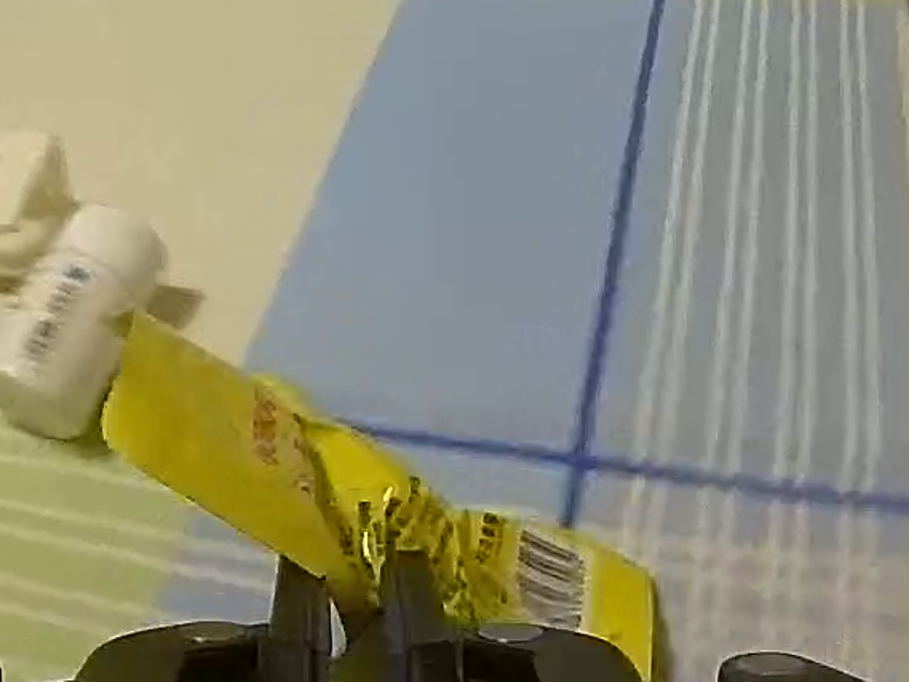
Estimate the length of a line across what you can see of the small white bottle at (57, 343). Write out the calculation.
Real size ≈ 5.3 cm
Opposite edges: (18, 424), (124, 211)
Size in the image = sqrt((124 - 18)^2 + (424 - 211)^2) = 238 px
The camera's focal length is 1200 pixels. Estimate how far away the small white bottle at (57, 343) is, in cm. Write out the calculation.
Distance = focal length * real size / size in the image = 1200 * 5.3 / 238 = 26.7 cm
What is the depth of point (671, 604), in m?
0.220
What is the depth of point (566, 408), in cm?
25.2
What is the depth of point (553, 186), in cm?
29.7
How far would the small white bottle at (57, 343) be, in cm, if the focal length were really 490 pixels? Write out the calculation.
Distance = focal length * real size / size in the image = 490 * 5.3 / 238 = 10.9 cm
